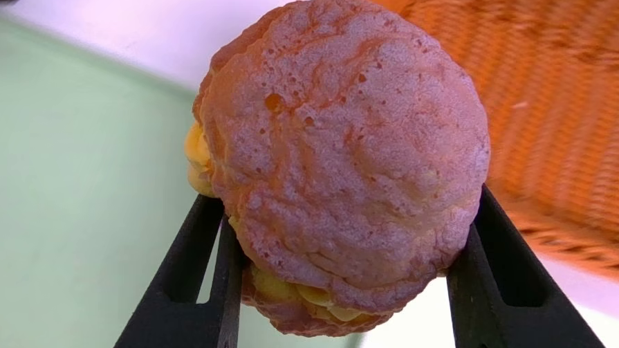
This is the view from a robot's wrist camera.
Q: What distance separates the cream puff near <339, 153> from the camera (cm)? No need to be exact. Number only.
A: 9
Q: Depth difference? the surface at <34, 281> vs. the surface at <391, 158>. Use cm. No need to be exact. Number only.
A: 21
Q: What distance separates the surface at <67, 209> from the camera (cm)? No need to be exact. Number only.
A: 30
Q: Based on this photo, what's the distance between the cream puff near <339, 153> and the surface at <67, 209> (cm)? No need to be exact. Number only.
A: 27
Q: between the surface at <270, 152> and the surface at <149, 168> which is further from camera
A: surface at <149, 168>
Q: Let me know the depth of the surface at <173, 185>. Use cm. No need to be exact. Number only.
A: 31
